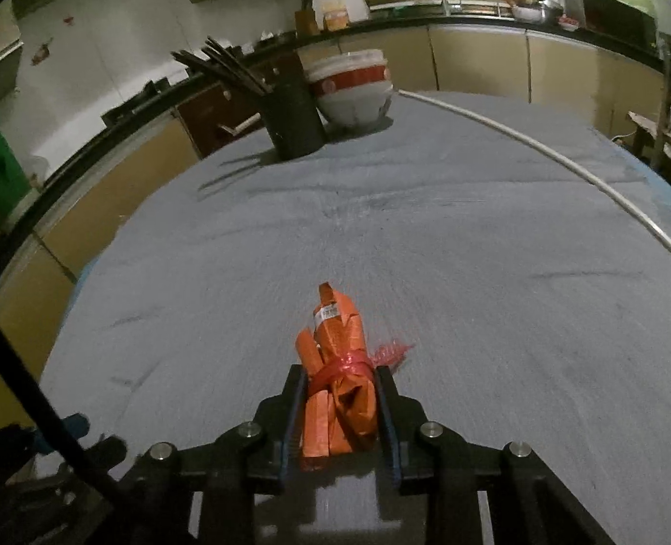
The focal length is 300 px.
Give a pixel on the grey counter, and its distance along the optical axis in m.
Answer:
[477, 269], 0.183 m

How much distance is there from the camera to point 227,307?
0.220m

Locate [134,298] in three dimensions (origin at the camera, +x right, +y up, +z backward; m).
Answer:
(-0.221, -0.025, -0.271)

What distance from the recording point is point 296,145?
36.9 centimetres

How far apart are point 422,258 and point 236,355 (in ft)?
0.472

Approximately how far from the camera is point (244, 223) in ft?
0.974

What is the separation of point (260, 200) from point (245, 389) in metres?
0.220

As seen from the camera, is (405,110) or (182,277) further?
(405,110)

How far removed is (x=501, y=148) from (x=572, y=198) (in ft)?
0.361

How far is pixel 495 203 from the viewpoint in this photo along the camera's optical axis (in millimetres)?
221

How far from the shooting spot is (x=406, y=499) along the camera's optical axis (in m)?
0.105

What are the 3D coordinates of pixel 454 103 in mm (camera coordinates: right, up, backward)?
(197, 288, -412)

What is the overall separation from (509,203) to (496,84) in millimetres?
1204

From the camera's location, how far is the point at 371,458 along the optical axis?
0.405 feet

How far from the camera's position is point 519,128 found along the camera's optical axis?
312 millimetres

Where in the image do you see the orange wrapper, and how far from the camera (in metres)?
(339, 366), 0.107 metres

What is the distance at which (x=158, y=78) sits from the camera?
0.929m

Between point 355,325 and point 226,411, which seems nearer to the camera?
point 355,325

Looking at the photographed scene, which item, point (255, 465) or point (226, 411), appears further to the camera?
point (226, 411)
